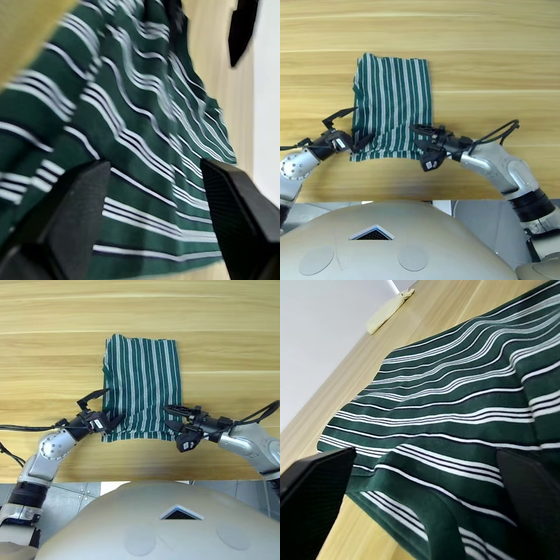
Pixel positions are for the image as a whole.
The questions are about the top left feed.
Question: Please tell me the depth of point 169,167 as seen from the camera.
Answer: About 18.5cm from the camera.

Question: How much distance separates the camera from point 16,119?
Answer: About 9.8cm.

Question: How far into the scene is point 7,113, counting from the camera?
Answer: About 9.7cm.

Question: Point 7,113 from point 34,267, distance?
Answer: That's roughly 8.0cm.

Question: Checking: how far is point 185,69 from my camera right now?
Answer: Close to 27.7cm.

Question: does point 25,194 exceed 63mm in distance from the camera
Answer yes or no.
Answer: yes

